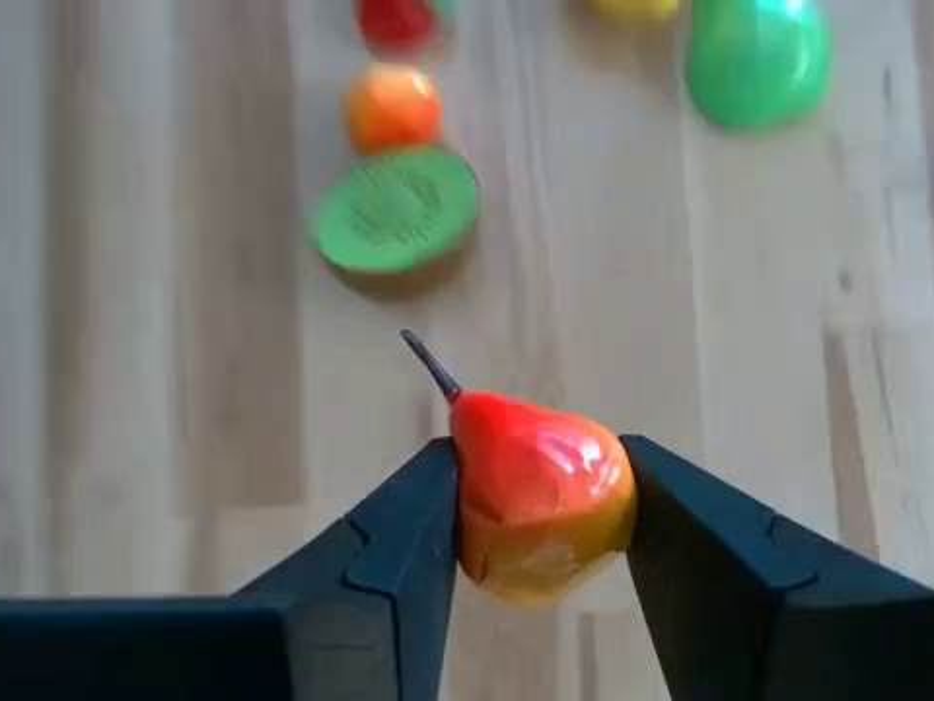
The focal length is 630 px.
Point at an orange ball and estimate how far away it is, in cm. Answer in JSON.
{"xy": [390, 100], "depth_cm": 19.4}
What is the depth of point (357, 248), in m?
0.18
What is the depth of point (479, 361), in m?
0.21
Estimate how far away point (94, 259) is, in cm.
21.3
